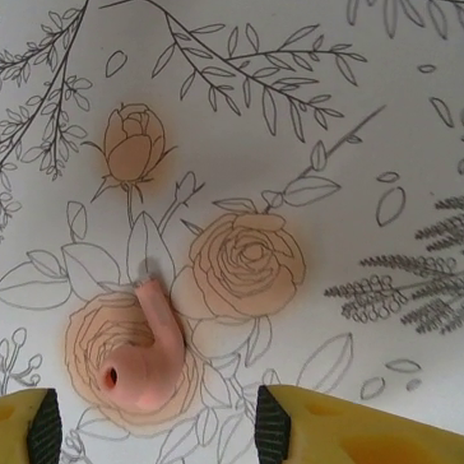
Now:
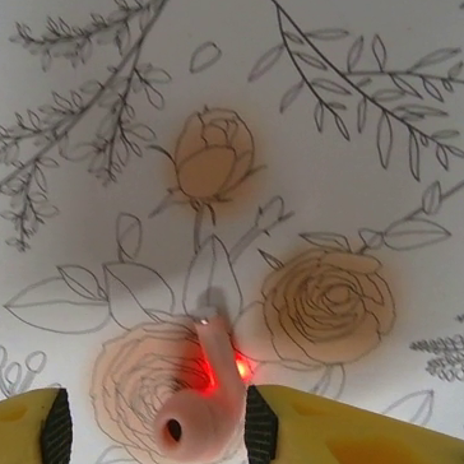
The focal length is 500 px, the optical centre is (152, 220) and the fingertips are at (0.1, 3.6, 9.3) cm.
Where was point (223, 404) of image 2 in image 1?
[168, 359]
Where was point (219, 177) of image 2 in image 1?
[141, 161]
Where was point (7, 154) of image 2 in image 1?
out of view
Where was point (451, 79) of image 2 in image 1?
[316, 51]
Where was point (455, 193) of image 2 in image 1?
[337, 149]
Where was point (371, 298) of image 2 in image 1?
[282, 253]
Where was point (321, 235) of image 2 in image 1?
[231, 200]
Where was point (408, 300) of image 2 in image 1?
[314, 250]
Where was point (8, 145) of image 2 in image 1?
out of view
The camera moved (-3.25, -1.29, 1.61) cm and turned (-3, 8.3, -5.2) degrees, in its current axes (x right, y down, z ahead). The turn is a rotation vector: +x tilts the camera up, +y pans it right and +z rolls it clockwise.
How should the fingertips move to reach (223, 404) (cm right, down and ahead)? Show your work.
Match in image 1: (168, 359)
Lens distortion: small
With the camera's turn undone = (168, 359) rotated by (3, -8.3, 5.2) degrees = (84, 330)
Parallax in x = 84 - 223 = -139 px
Pixels from centre = 84 - 152 = -68 px
Depth = (focal length * move right - pixels from centre * move ahead) / parallax = (500 * (-3.25) - (-68) * 1.61) / (-139) = (-1625 - (-109.48)) / (-139) = -1515.52 / (-139) = 10.9 cm
Right of the camera = (x - centre x) * depth / focal length = (223 - 152) * 10.9 / 500 = 1.5 cm
Down from the camera = (y - centre y) * depth / focal length = (404 - 220) * 10.9 / 500 = 4.0 cm
From the fingertips = (right, down, depth) - fingertips = (1.5, 4.0, 10.9) - (0.1, 3.6, 9.3) = (1.4, 0.4, 1.6) cm
Between the fingers? maybe
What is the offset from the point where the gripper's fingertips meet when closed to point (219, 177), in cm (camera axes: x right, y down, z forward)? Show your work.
Match in image 1: (141, 161)
Lens distortion: small
With the camera's turn undone = (141, 161) rotated by (3, -8.3, 5.2) degrees = (74, 129)
Parallax in x = 74 - 219 = -145 px
Pixels from centre = 74 - 152 = -78 px
Depth = (focal length * move right - pixels from centre * move ahead) / parallax = (500 * (-3.25) - (-78) * 1.61) / (-145) = (-1625 - (-125.58)) / (-145) = -1499.42 / (-145) = 10.3 cm
Right of the camera = (x - centre x) * depth / focal length = (219 - 152) * 10.3 / 500 = 1.4 cm
Down from the camera = (y - centre y) * depth / focal length = (177 - 220) * 10.3 / 500 = -0.9 cm
From the fingertips = (right, down, depth) - fingertips = (1.4, -0.9, 10.3) - (0.1, 3.6, 9.3) = (1.3, -4.5, 1.0) cm
Between the fingers? no
